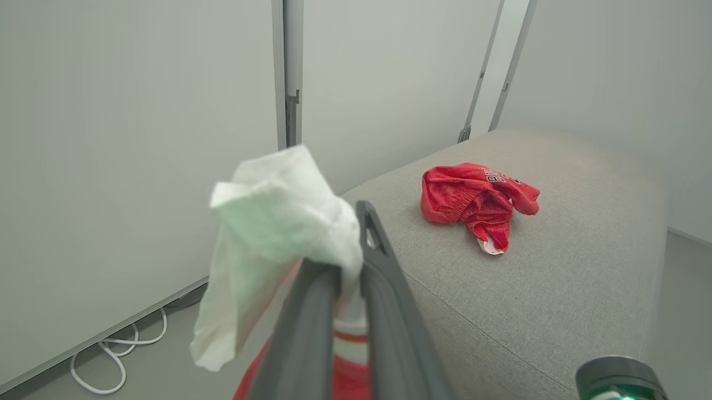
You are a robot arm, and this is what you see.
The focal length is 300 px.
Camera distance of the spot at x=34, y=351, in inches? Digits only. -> 20.2
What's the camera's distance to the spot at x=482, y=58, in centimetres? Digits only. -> 129.2
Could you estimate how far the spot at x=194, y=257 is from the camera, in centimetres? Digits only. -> 69.1
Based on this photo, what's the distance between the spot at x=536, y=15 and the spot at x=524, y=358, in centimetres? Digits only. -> 130.5
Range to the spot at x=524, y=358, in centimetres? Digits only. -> 35.2
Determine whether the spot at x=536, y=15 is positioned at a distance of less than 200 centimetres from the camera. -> yes
